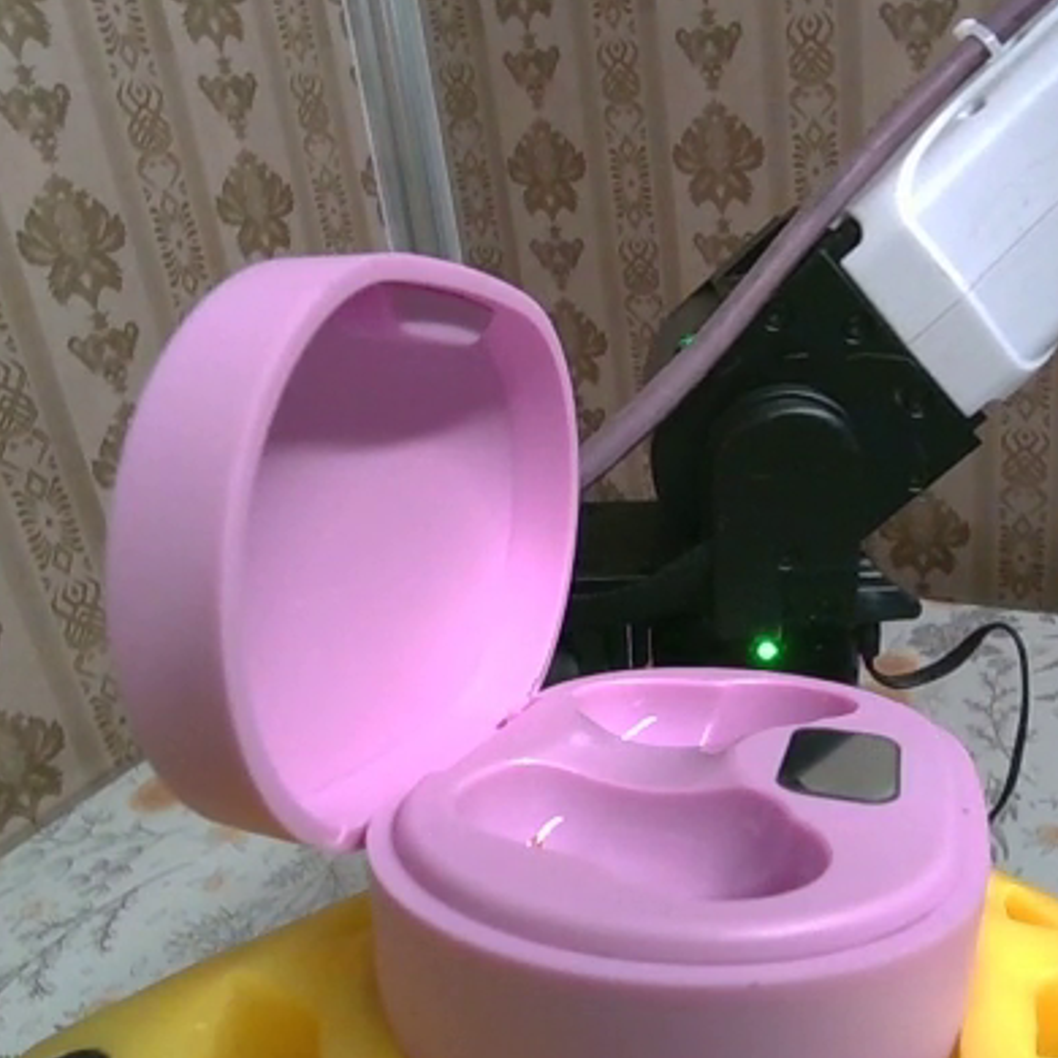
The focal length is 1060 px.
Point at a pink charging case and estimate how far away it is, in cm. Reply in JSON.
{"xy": [771, 1029], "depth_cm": 5.3}
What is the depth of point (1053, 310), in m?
0.230
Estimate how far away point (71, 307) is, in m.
0.612
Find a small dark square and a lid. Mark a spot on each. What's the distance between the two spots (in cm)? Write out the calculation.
Small dark square: at (831, 763), depth ≈ 7.6 cm
Lid: at (343, 554), depth ≈ 8.7 cm
Offset in the image plane ≈ 4.1 cm
Depth offset = 8.7 − 7.6 = 1.1 cm
Distance = √(offset in the image plane² + depth offset²) = √(4.1² + 1.1²) = 4.2 cm
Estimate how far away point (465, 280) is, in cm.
8.4
